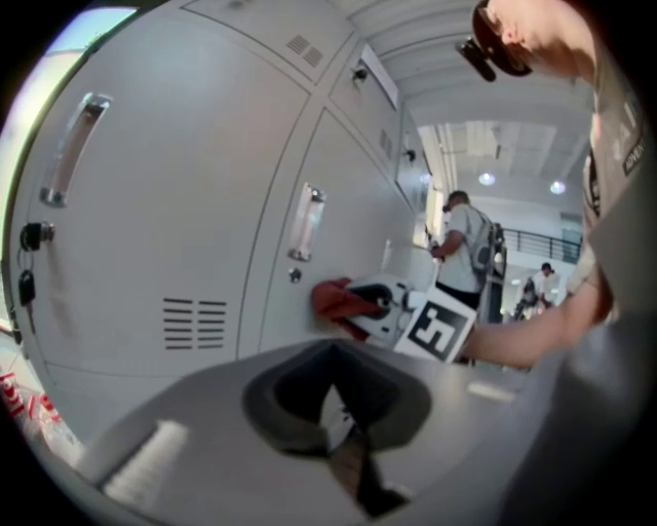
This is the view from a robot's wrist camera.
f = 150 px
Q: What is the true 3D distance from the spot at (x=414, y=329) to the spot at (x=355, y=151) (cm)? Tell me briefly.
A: roughly 31.9 cm
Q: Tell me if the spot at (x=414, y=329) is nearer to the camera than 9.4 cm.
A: No
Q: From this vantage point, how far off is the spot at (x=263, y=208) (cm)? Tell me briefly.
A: About 16.7 cm.
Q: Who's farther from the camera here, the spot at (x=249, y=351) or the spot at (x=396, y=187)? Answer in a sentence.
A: The spot at (x=396, y=187) is deeper.
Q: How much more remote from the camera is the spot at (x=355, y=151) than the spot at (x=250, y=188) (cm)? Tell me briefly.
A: Approximately 11.3 cm.
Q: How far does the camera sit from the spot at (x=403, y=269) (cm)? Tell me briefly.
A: Looks like 59.2 cm.
